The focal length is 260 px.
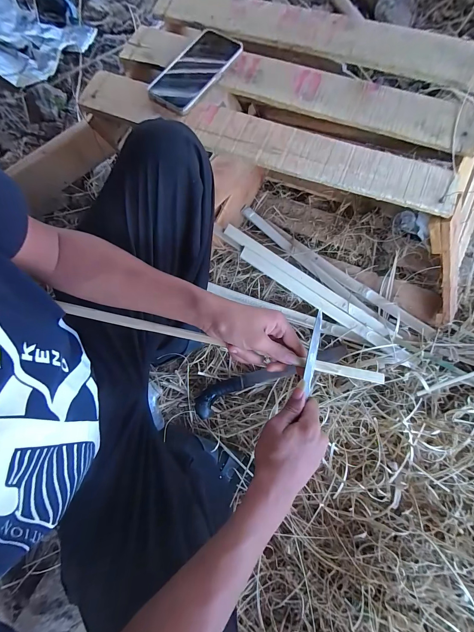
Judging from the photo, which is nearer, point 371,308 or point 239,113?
point 239,113

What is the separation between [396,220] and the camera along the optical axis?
2.277 feet

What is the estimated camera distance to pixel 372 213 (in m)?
0.68

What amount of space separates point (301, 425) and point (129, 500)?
0.26 metres

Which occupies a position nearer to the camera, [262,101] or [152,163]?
[152,163]

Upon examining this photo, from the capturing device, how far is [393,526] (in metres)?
0.46

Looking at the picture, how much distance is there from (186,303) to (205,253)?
130 mm

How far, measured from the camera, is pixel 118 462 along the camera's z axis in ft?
1.21

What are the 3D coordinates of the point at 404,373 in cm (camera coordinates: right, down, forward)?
(37.8, 13.6, 57.2)

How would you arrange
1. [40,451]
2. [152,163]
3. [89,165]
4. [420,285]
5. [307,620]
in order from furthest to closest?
1. [89,165]
2. [420,285]
3. [307,620]
4. [152,163]
5. [40,451]

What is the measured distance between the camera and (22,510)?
19.6 centimetres

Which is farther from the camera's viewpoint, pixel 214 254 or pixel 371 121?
pixel 214 254

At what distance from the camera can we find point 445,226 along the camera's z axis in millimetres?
389

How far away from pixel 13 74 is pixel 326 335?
1.16 meters

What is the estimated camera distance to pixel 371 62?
0.47 metres

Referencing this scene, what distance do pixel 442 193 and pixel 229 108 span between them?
34.7 cm

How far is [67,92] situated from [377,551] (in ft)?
4.50

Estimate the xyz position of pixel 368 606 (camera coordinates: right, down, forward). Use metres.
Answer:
(0.241, 0.536, 0.413)

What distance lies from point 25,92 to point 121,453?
3.389 feet

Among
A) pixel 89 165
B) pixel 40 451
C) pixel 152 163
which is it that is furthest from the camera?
pixel 89 165

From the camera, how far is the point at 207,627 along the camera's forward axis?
0.20 meters

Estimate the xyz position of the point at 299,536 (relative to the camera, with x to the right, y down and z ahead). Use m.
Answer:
(0.129, 0.458, 0.484)

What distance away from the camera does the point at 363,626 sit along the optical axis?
0.39 m
